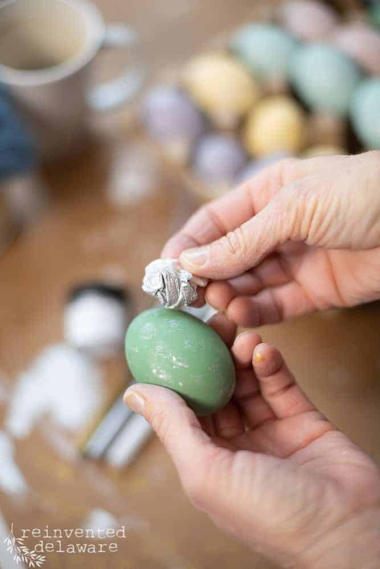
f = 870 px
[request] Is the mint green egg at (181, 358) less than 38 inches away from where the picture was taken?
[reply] yes
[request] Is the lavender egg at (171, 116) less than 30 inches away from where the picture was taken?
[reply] yes
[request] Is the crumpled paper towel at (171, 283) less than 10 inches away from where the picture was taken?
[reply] no
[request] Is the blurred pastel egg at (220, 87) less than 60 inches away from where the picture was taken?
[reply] yes
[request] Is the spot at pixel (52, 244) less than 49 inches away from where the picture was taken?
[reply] yes
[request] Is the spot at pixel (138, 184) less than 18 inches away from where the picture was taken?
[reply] no
